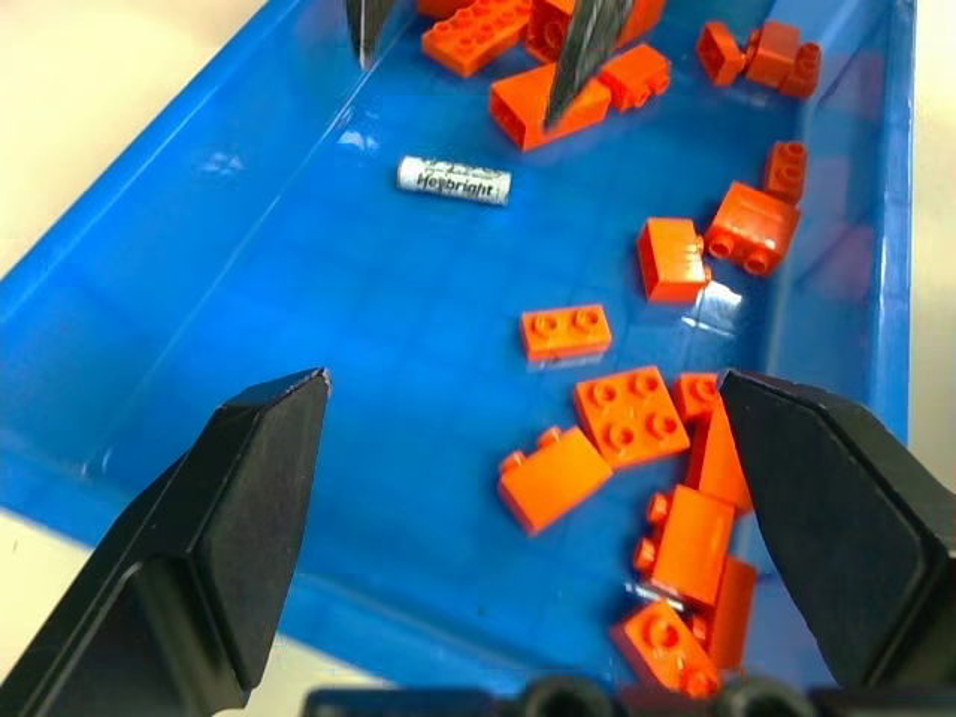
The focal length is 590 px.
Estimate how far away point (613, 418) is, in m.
0.18
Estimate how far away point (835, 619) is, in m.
0.07
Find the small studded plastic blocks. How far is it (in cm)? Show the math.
Position in the image: (629, 417)
Edges: (618, 374), (643, 463)
Size in the image = √((643 - 618)² + (463 - 374)²) = 92 px
True size ≈ 2.8 cm
Distance from the camera = focal length · true size / size in the image = 590 · 2.8 / 92 = 18.0 cm
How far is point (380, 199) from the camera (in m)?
0.23
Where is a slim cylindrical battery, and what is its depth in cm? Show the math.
Position in the image: (454, 179)
Edges: (396, 171), (509, 190)
Size in the image = √((509 - 396)² + (190 - 171)²) = 115 px
True size ≈ 4.4 cm
Distance from the camera = focal length · true size / size in the image = 590 · 4.4 / 115 = 22.6 cm
